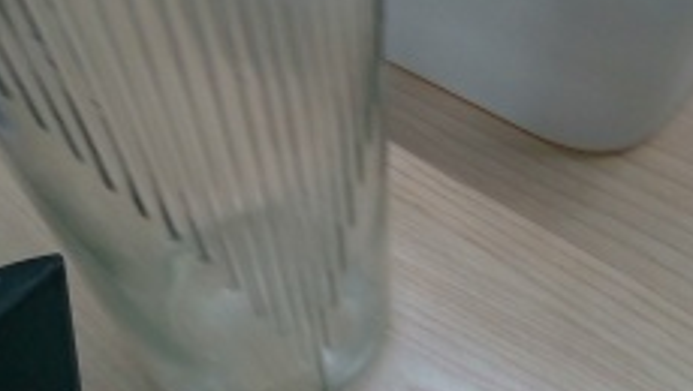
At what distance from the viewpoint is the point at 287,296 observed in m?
0.15

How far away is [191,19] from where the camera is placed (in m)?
0.10

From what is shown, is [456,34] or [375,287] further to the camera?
[456,34]

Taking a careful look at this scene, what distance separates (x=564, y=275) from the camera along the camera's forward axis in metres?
0.21

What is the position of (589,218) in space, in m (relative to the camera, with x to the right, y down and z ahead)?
(0.082, 0.008, 0.222)

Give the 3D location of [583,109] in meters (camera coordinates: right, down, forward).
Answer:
(0.080, -0.029, 0.224)

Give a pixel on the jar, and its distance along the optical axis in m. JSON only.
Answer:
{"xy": [176, 136], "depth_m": 0.110}

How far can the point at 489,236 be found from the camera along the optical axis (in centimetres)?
22.0

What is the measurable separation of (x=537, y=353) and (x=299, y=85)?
12.0cm

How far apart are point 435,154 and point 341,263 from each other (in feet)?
0.34

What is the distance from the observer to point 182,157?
0.11m

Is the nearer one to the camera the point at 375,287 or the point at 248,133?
the point at 248,133

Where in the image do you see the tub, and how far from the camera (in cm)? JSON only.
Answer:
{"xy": [601, 1], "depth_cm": 19.2}

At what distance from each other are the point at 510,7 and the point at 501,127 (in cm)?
5.1

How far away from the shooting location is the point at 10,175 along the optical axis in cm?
25.3

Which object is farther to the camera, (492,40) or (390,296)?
(492,40)

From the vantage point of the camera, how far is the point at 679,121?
0.25 metres

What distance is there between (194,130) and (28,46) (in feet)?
0.09

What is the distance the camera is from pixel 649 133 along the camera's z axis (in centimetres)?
23.8
